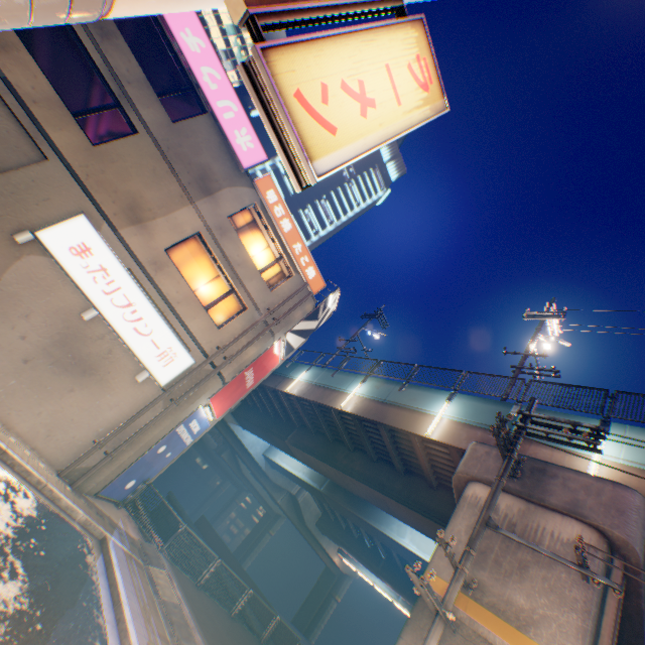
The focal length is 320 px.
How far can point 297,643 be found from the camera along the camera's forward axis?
1614 cm

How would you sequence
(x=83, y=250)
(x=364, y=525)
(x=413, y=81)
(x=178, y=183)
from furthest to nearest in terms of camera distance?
(x=364, y=525), (x=178, y=183), (x=83, y=250), (x=413, y=81)

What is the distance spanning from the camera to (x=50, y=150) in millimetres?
9953

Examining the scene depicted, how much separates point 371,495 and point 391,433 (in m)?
4.05

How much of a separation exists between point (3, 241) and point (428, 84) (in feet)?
38.6

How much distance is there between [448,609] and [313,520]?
1312 inches

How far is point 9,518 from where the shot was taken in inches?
257

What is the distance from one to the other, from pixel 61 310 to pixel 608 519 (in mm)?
15863

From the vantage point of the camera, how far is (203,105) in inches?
511

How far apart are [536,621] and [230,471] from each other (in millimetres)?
69326

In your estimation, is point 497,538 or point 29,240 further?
point 29,240

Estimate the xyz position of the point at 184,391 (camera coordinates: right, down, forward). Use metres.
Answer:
(-5.36, 2.69, 12.57)

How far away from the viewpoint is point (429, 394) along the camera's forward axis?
14.5m

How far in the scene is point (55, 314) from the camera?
33.1 ft

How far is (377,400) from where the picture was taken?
52.0 feet

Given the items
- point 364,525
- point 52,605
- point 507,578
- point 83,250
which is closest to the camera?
point 52,605

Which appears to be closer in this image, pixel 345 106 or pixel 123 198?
pixel 345 106

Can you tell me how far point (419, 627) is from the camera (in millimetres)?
7465

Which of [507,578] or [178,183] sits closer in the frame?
[507,578]

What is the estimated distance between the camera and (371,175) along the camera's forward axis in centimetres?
6031

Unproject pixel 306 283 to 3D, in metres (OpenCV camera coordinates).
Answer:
(-0.77, -1.90, 15.83)

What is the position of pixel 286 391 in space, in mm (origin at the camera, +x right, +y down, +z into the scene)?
(-2269, 4378, 20453)

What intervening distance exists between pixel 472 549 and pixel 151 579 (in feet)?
30.5
